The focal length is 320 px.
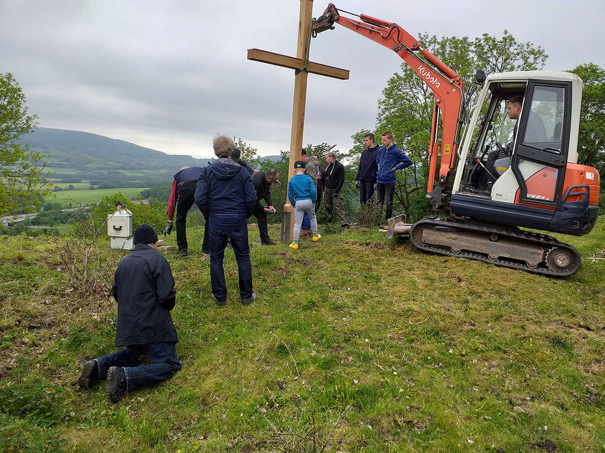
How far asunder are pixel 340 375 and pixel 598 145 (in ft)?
80.6

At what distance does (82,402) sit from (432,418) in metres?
3.17

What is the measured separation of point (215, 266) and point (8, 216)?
1674cm

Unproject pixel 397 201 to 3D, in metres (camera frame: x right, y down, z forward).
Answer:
(6.43, -1.72, 21.73)

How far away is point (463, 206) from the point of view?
6.10 m

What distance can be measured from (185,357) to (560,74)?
7.03 meters

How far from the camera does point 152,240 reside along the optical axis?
3557 millimetres

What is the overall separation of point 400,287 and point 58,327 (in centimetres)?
476

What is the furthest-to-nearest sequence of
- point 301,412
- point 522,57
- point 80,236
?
point 522,57 > point 80,236 > point 301,412

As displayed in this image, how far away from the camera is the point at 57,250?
20.0ft

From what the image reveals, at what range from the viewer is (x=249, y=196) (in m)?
4.80

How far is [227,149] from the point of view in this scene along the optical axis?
15.6 feet

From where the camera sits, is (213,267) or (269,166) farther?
(269,166)

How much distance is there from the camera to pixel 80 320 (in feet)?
13.8

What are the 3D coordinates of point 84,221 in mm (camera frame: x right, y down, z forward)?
(-3543, -75, 5238)

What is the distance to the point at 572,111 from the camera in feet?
16.9

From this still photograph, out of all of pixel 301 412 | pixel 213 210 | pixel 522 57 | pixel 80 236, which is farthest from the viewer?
pixel 522 57

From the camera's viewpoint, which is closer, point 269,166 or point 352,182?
point 352,182

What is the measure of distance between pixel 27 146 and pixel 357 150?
58.5ft

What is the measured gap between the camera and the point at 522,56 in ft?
56.3

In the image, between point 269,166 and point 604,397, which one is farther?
point 269,166

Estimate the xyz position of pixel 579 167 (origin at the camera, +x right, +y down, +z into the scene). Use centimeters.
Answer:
(448, -96, 521)

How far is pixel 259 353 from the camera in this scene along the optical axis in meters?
3.64
